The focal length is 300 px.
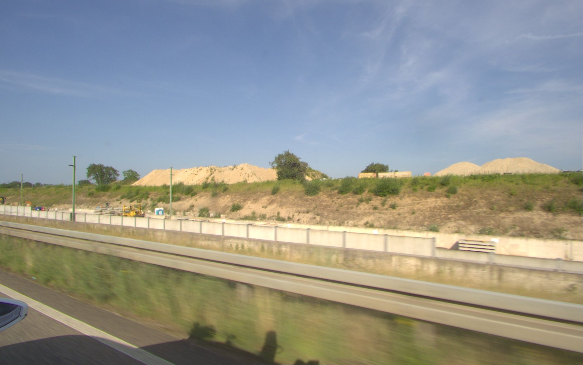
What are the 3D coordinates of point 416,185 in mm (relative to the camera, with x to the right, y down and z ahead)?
(18780, -386, 45040)

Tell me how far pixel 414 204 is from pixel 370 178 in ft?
39.5

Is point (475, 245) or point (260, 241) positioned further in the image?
point (475, 245)

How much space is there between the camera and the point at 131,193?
79.8m

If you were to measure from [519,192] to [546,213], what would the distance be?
5145 mm

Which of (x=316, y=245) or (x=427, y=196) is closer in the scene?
(x=316, y=245)

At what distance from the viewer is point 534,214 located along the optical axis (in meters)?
33.0

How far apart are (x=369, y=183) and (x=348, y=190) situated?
383cm

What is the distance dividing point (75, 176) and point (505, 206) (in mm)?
51305

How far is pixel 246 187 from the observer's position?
6382 centimetres

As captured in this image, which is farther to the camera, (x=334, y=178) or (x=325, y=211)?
(x=334, y=178)

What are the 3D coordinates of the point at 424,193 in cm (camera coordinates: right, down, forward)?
(1891, 77, 4238)

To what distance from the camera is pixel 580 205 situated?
31.7 meters

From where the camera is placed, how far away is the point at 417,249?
15991 mm

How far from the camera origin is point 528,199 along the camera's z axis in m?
35.5

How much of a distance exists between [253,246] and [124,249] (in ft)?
52.7

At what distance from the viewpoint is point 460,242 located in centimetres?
2453

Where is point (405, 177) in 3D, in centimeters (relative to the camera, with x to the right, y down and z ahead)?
(1980, -178, 5205)

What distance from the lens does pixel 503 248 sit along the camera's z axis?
80.1ft

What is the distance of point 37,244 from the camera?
20.8 ft

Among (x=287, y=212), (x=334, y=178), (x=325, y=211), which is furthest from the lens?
(x=334, y=178)

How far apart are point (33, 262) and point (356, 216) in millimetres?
38666

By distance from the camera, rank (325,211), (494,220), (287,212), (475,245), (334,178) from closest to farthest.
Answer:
(475,245)
(494,220)
(325,211)
(287,212)
(334,178)
